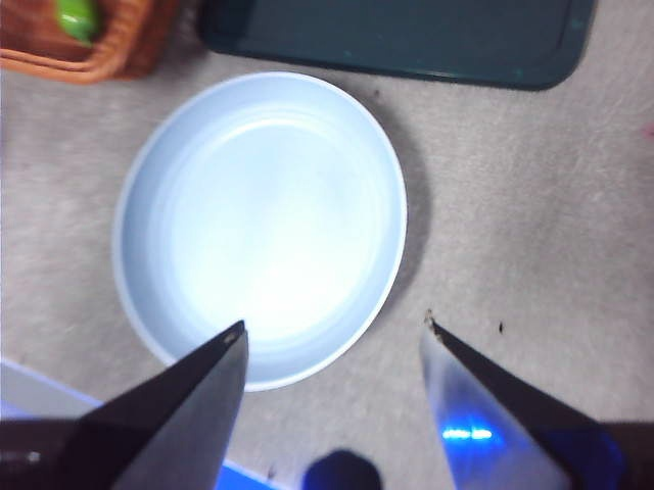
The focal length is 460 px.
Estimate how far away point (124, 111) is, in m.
0.36
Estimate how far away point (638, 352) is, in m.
0.23
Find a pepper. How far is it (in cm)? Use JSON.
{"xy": [77, 16], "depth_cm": 34.8}
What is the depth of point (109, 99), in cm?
37.1
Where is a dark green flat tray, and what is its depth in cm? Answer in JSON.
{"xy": [399, 42], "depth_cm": 29.9}
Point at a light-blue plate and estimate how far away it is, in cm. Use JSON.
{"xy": [261, 218], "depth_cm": 31.3}
